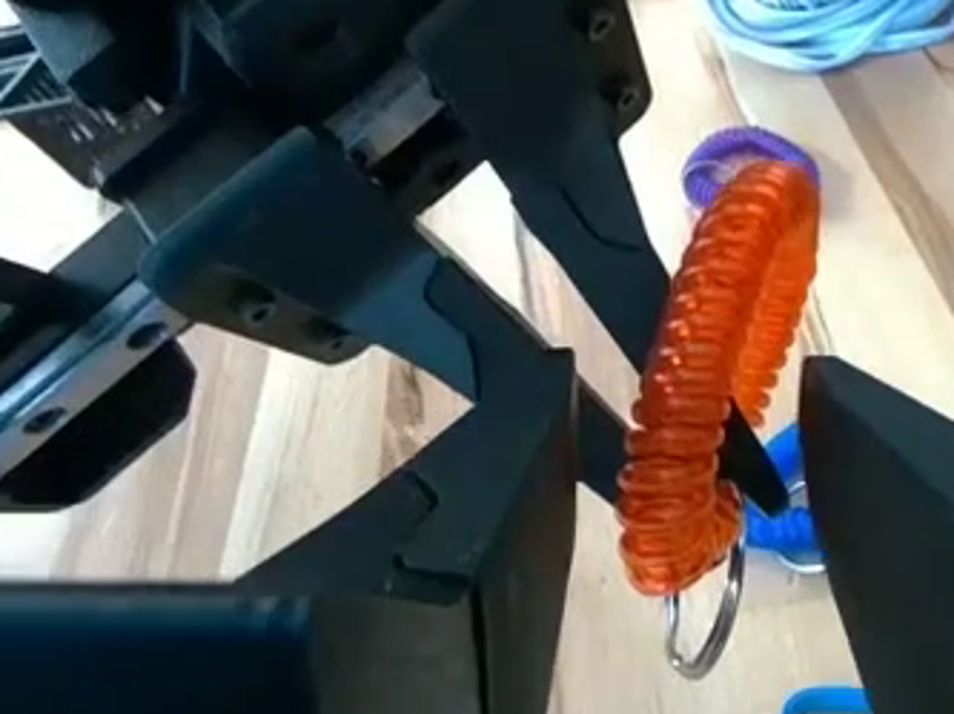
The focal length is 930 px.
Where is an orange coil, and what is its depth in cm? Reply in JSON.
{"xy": [749, 265], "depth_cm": 10.8}
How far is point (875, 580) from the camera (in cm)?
8.4
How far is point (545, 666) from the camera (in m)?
0.086
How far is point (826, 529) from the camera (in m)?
0.096
